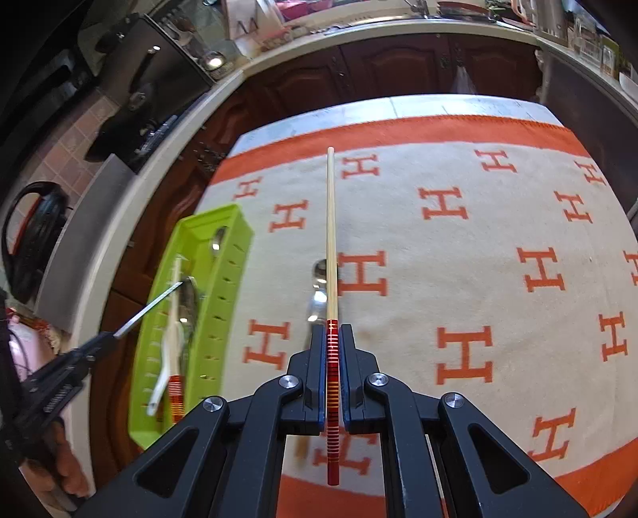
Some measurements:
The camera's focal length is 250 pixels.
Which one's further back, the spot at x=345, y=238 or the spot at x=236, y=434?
spot at x=345, y=238
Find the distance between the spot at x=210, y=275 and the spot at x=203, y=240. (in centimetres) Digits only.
6.9
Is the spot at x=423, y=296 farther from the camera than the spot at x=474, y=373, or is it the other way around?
spot at x=423, y=296
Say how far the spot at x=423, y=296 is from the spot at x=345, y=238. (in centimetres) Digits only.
9.8
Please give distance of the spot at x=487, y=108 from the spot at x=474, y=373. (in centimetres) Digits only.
41.1
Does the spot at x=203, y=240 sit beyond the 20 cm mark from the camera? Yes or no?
yes
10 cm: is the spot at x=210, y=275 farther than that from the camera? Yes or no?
yes
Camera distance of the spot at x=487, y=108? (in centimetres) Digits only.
28.0
